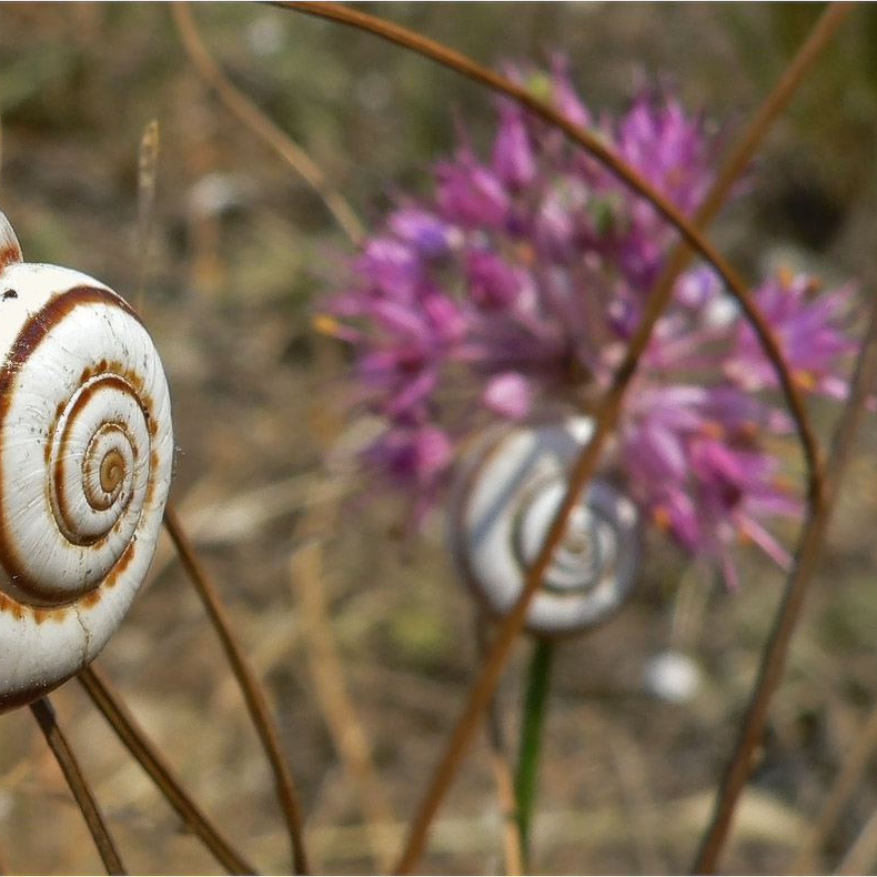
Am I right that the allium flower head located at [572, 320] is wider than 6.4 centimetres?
No.
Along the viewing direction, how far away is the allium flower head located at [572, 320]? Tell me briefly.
The z-distance from the camera to the allium flower head located at [572, 320] is 12.1 centimetres.
